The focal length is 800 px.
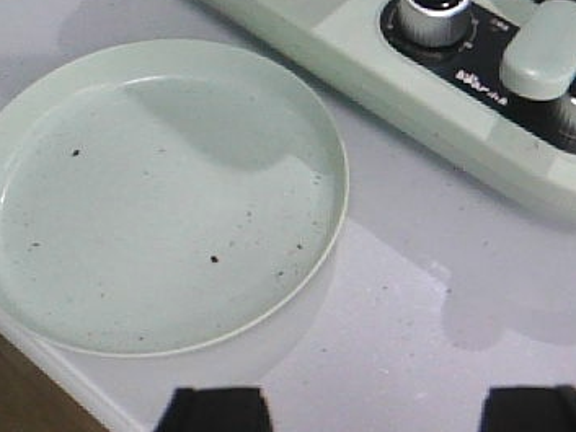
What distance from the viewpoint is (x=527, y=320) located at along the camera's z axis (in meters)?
0.368

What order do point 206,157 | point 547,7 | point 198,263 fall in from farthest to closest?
point 206,157
point 198,263
point 547,7

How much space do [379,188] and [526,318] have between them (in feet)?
0.326

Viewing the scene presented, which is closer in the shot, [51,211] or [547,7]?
[547,7]

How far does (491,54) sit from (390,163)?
77mm

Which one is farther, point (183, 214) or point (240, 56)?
point (240, 56)

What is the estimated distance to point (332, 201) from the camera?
0.397 meters

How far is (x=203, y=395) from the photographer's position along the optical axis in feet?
0.389

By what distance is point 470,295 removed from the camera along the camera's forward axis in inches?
14.79

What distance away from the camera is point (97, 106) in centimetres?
44.4

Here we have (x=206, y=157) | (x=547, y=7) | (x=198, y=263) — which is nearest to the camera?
(x=547, y=7)

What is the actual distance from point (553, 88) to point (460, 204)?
100 millimetres

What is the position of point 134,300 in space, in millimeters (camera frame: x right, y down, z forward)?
(-70, 39, 378)

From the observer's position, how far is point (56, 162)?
42.5 centimetres

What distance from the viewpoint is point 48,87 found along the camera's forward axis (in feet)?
1.426

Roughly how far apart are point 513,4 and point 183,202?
7.54 inches

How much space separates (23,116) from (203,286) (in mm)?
136

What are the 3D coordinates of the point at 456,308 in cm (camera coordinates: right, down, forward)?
(7.9, 4.4, 37.2)

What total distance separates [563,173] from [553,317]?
0.236ft

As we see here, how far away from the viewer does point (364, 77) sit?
1.260ft

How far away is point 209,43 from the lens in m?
0.440

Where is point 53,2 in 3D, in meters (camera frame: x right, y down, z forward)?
(-0.139, -0.127, 0.499)

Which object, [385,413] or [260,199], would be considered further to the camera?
[260,199]
